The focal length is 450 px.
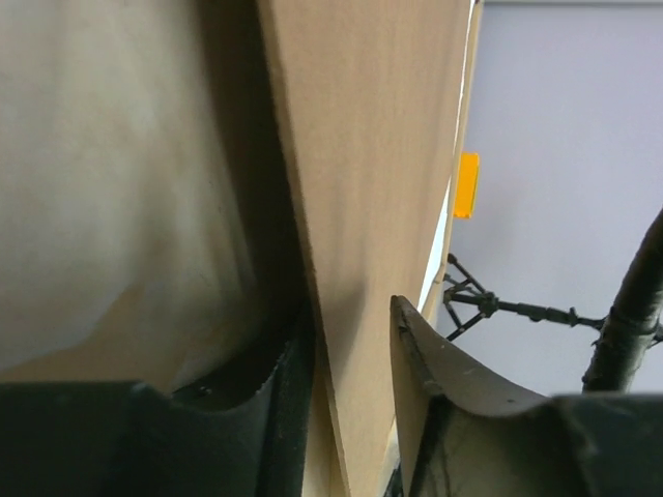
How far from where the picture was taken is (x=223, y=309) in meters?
0.102

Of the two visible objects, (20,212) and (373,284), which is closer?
(20,212)

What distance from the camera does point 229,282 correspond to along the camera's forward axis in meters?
0.103

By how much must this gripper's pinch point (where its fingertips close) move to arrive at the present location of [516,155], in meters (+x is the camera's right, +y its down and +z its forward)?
(0.344, -0.195, 0.682)

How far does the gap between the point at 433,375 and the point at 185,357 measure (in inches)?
1.95

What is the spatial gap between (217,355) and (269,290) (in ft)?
0.085

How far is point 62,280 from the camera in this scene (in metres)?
0.062

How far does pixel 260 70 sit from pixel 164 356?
0.064 meters

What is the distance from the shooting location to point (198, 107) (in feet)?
0.272

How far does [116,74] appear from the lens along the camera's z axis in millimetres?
65

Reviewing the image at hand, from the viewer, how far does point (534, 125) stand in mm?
820

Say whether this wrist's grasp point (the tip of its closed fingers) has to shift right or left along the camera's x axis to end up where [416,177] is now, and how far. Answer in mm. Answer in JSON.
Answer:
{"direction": "right", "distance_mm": 43}

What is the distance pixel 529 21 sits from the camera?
2.672 feet

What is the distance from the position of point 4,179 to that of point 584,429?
0.063 meters

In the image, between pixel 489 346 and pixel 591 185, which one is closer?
pixel 591 185

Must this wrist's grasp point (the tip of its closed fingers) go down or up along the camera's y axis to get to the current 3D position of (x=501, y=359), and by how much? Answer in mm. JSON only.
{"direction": "down", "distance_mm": 198}

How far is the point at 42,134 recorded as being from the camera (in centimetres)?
5.6

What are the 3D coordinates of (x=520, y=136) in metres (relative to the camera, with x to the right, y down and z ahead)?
(0.358, -0.213, 0.828)

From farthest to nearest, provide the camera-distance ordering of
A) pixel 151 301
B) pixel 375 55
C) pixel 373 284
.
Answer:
pixel 373 284
pixel 375 55
pixel 151 301

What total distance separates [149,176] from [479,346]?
880 mm

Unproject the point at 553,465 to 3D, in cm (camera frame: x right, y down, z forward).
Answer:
(1.5, 1.5, 2.9)

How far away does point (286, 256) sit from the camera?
13.2 centimetres

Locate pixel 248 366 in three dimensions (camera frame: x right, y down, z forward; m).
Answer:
(-0.016, 0.022, 0.085)

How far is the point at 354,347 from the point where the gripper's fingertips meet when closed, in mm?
27

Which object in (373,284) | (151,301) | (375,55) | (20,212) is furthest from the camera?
(373,284)

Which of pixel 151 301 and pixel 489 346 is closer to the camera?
pixel 151 301

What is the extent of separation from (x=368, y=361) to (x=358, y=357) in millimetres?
20
